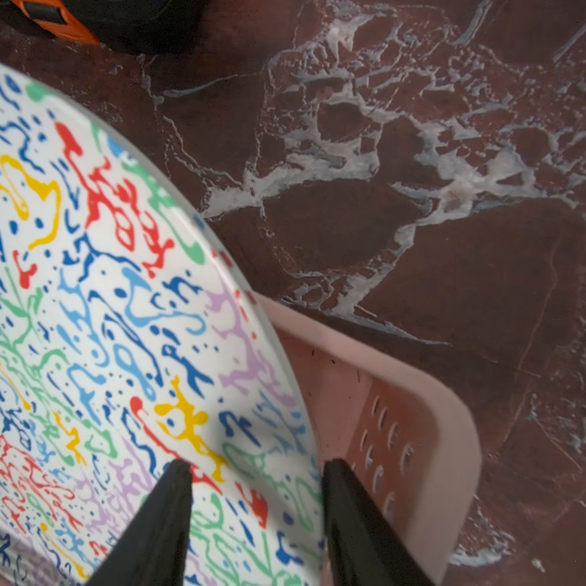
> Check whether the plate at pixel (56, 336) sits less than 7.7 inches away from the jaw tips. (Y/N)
Y
